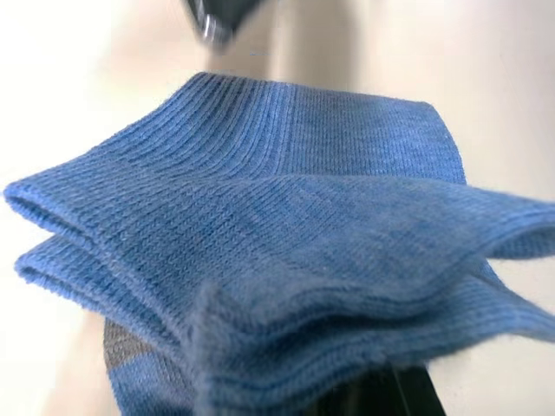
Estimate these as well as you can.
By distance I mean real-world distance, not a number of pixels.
The point at (144, 81) and the point at (208, 282) are 11.0 cm apart.
The distance from the camera to the point at (108, 343) exceeds that to the point at (65, 281) by 2.5 cm.
Comparing the point at (58, 354) with the point at (208, 282), the nearer to the camera is the point at (208, 282).
Straight-line distance, the point at (58, 354) to the point at (164, 207): 7.2 cm.
The straight-line distance between the point at (108, 343) and the point at (65, 281) is 3.4 cm.
